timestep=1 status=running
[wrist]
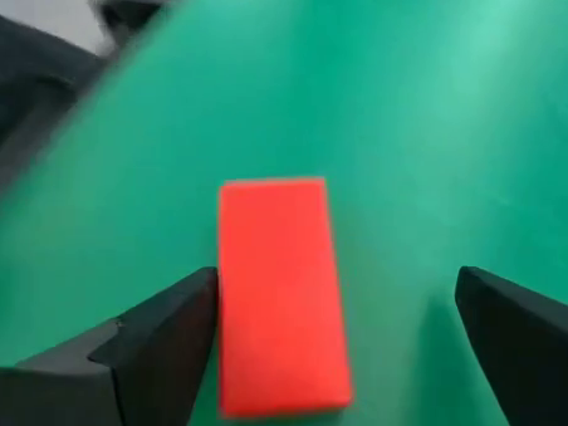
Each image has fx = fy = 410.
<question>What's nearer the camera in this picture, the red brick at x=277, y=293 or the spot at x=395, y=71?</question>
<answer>That would be the red brick at x=277, y=293.</answer>
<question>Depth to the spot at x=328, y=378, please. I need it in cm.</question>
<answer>Estimated at 8.7 cm.</answer>
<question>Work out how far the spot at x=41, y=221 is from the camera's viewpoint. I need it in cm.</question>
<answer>About 13.0 cm from the camera.</answer>
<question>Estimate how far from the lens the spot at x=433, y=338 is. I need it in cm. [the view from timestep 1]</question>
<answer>It's about 10.9 cm away.</answer>
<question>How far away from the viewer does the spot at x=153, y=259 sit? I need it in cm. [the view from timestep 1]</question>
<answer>The depth is 12.2 cm.</answer>
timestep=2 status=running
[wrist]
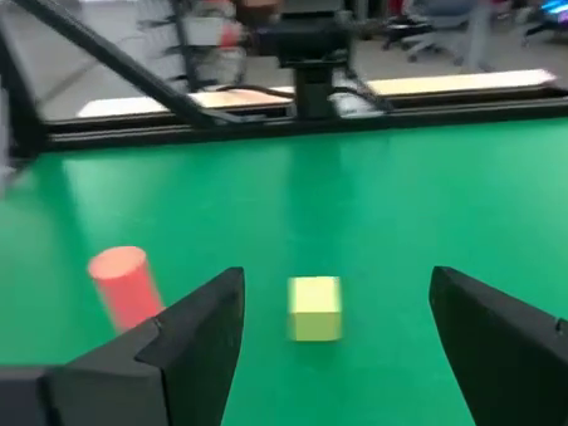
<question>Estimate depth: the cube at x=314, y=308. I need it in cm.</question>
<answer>25.0 cm.</answer>
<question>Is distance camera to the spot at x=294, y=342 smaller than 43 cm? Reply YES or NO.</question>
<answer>YES</answer>
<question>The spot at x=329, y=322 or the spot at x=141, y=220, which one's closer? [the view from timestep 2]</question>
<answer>It's the spot at x=329, y=322.</answer>
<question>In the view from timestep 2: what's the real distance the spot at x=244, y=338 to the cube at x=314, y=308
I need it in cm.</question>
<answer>roughly 5.5 cm</answer>
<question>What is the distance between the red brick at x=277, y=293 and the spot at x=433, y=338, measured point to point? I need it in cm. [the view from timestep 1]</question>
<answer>Roughly 4.8 cm in a straight line.</answer>
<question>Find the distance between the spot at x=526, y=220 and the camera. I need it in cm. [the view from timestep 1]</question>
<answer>Looks like 12.7 cm.</answer>
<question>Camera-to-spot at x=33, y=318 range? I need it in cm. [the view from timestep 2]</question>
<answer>That's 29.8 cm.</answer>
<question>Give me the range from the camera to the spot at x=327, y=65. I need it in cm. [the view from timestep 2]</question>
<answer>The depth is 46.2 cm.</answer>
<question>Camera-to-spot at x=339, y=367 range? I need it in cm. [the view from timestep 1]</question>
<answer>Roughly 8.8 cm from the viewpoint.</answer>
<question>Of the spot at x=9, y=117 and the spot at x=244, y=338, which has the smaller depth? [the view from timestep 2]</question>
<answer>the spot at x=244, y=338</answer>
